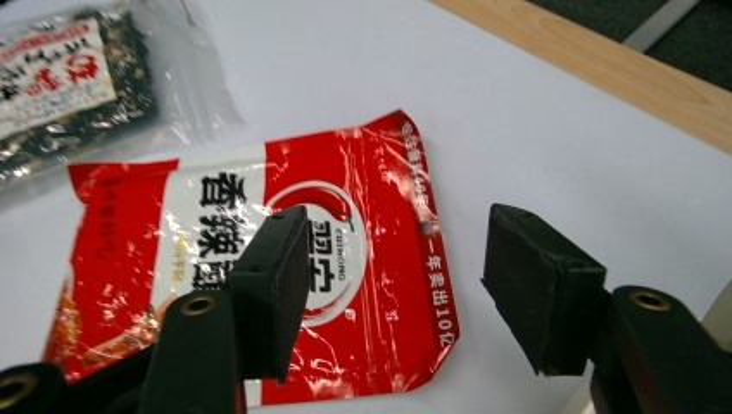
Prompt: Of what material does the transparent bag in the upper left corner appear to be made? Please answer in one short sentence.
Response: The bag appears to be made of clear plastic.

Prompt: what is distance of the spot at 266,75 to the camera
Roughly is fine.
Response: 286 mm

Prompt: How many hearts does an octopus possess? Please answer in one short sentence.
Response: An octopus possesses three hearts.

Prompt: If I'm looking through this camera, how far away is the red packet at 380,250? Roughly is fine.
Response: 207 mm

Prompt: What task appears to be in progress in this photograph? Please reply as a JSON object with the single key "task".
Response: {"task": "positioning a gripper to pick up a packet"}

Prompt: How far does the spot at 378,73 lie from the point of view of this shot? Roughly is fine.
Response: 279 mm

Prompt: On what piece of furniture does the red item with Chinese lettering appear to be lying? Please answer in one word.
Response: Table

